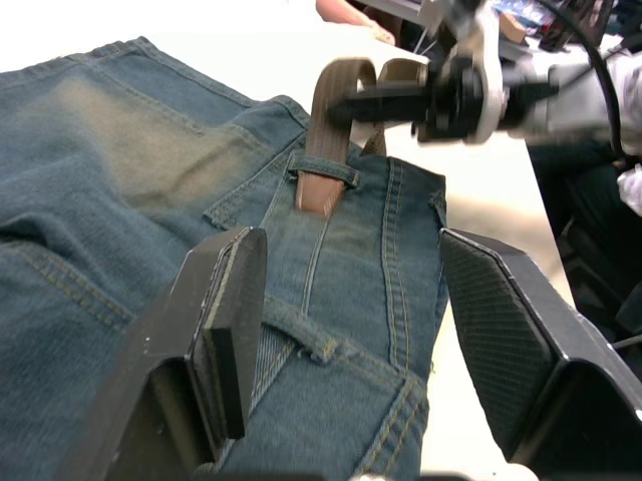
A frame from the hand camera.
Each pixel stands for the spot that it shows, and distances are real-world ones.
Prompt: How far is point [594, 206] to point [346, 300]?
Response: ~89.2 cm

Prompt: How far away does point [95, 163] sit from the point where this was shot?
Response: ~25.0 cm

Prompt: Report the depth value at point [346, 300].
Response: ~21.9 cm

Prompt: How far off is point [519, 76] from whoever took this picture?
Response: ~26.9 cm

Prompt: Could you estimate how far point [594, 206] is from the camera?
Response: ~87.0 cm

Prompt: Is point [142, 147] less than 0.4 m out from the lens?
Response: yes

